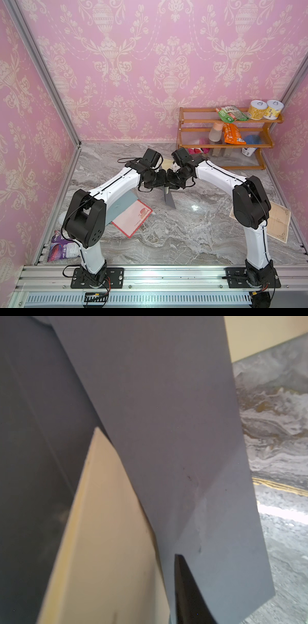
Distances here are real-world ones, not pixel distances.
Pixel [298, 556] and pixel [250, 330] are 147 mm apart.
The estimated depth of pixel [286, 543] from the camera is 128 mm.
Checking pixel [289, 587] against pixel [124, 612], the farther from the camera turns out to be pixel [289, 587].
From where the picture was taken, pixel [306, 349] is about 86 mm away.
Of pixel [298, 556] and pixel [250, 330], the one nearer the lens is pixel [250, 330].
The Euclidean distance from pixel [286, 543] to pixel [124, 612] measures 127 mm.
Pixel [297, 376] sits 91 mm from the camera.
